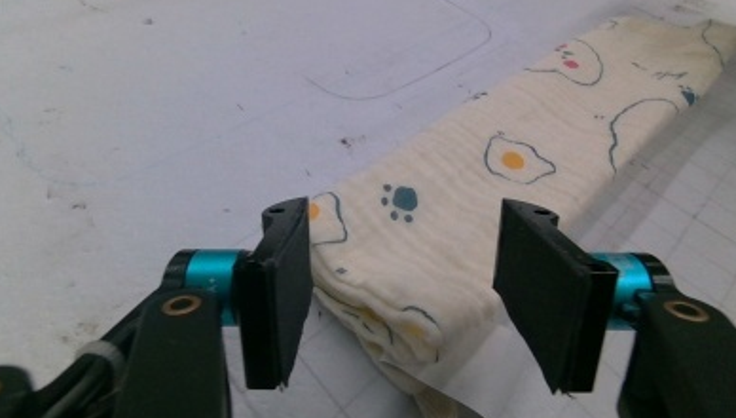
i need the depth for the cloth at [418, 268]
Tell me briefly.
It's roughly 134 mm from the lens.

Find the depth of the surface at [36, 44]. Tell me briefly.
Depth: 223 mm.

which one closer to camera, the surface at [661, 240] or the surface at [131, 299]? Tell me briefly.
Should be the surface at [131, 299].

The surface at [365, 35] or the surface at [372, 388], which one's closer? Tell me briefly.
The surface at [372, 388] sits closer.

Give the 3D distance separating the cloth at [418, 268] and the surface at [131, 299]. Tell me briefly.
I'd say 98 mm.

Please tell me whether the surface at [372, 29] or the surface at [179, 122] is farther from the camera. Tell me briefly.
Farther: the surface at [372, 29]

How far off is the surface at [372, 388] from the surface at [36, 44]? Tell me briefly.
Just about 253 mm.

